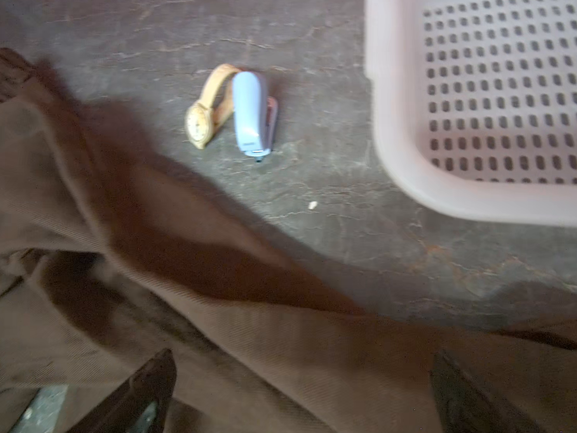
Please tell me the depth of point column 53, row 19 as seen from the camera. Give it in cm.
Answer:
About 39.4 centimetres from the camera.
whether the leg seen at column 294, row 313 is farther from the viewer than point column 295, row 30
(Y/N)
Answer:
N
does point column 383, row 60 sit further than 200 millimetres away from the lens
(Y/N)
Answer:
N
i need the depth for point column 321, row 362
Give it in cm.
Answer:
14.3 centimetres.
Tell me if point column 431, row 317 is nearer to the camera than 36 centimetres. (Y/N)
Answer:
Y
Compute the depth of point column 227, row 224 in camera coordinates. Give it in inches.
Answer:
About 8.2 inches from the camera.
